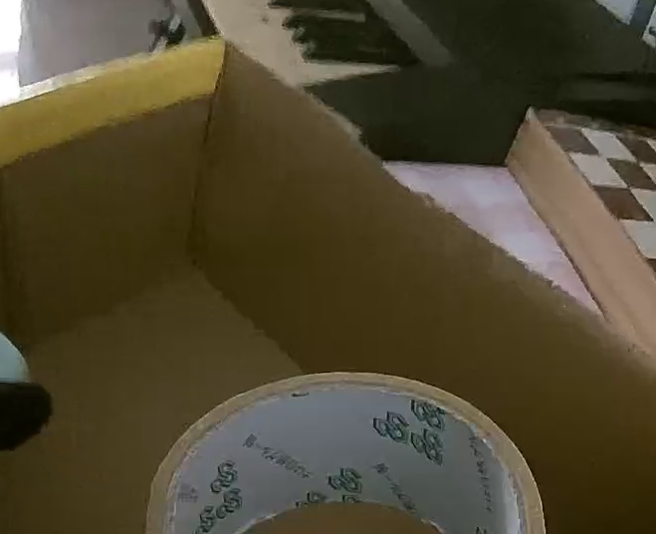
The distance separating the pale pink tabletop at (465, 186) and pixel (235, 370) is roughly 22.0 centimeters.
The distance separating pixel (571, 96) and pixel (219, 485) is roughly 43.4 centimeters.
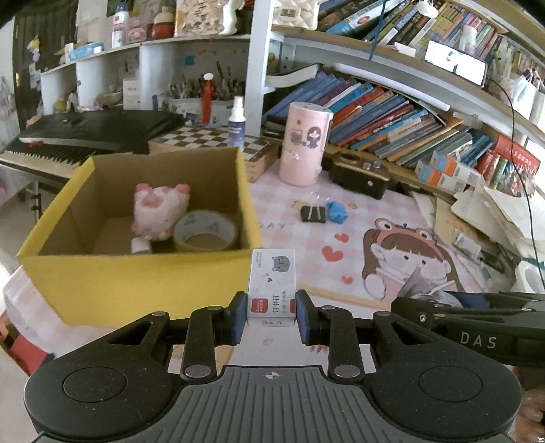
The distance separating the tape roll at (204, 230) and the cylinder container at (305, 143) is roughly 24.9 centimeters.
The distance separating the cardboard box at (136, 273) and the binder clip at (312, 214) is roughly 30.8 centimeters.
